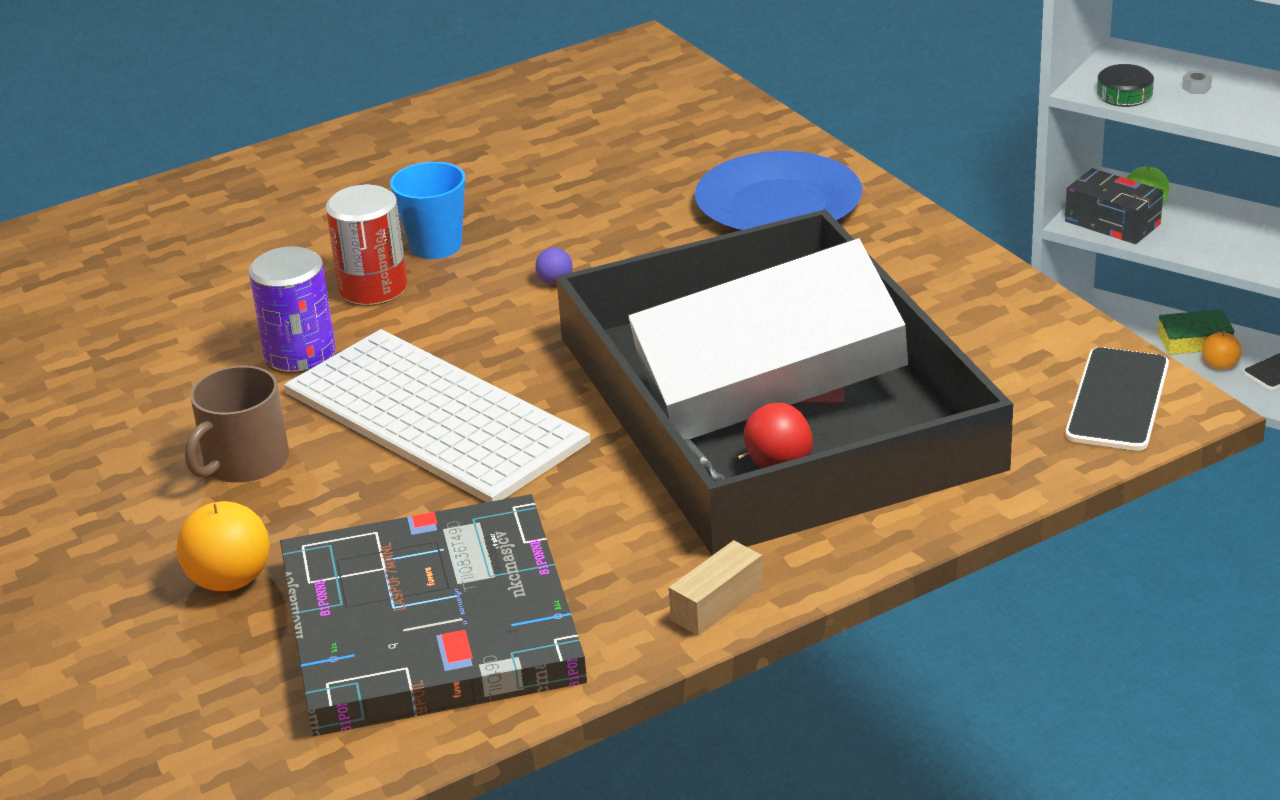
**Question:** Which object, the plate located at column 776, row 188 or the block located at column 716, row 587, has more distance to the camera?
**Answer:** The plate is more distant.

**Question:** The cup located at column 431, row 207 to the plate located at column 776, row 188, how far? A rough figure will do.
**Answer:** Best guess: 0.4 meters.

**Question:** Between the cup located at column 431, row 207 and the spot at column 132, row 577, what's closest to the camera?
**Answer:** The spot at column 132, row 577.

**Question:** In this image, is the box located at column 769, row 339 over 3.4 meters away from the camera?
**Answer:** no

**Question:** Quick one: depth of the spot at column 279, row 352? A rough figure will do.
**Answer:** I'd estimate 2.3 meters.

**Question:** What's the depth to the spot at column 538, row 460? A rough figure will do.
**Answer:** Approximately 2.1 meters.

